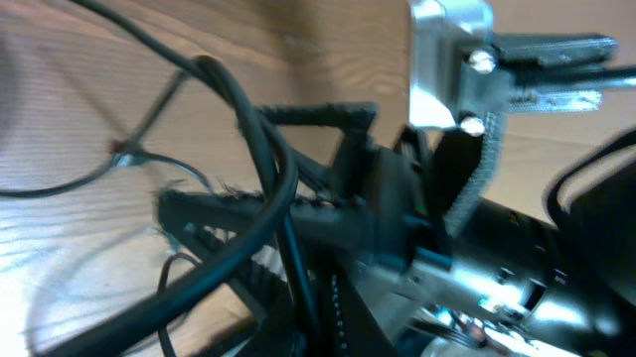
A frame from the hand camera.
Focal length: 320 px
Need depth of point (267, 60) from the camera. [m] Roughly is fine. 0.42
depth of point (254, 184)
[m] Roughly is fine. 0.45
Distance of point (384, 60) from the lens in m? Roughly is fine. 0.66
Which is at less depth: point (131, 245) or point (299, 277)? point (299, 277)
